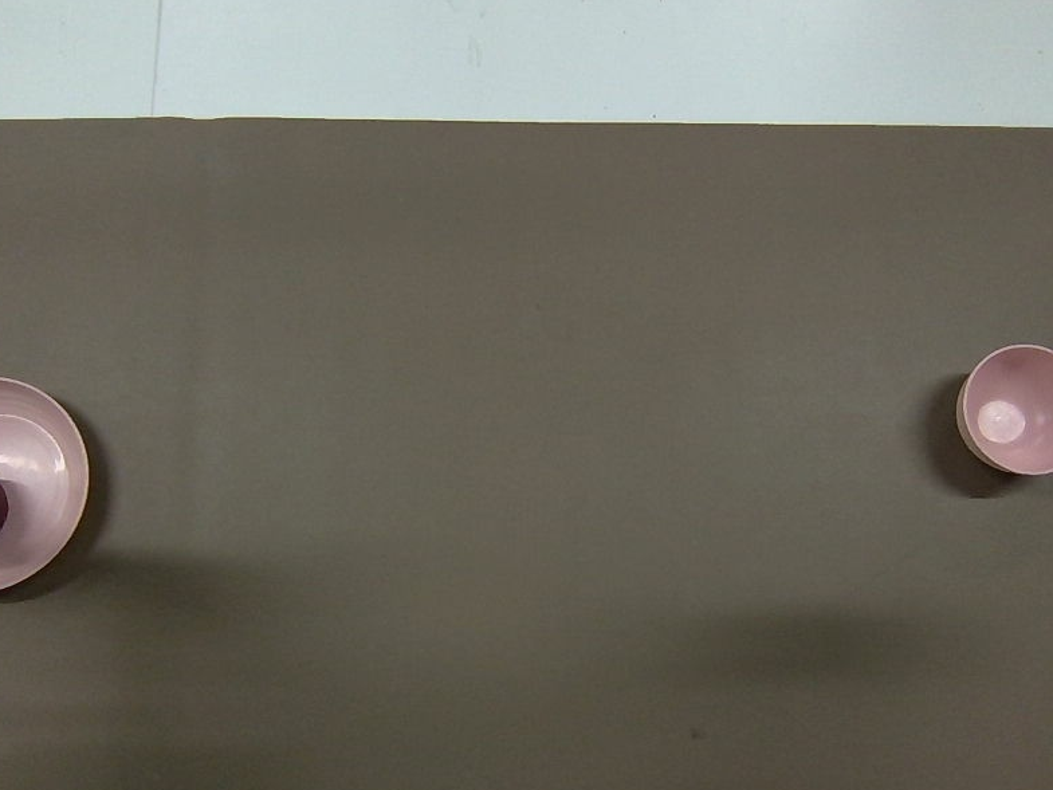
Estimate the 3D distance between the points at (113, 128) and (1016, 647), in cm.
101.8
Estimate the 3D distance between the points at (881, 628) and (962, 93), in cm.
55.4
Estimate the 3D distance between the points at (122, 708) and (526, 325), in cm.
51.9
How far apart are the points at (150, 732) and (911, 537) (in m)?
0.735
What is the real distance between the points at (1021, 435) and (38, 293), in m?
0.965
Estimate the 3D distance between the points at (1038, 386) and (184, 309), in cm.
82.7
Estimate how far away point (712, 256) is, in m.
0.917
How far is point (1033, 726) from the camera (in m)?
0.857
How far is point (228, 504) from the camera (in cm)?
87.3
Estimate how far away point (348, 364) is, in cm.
89.4
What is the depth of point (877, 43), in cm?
95.4
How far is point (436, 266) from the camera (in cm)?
90.7
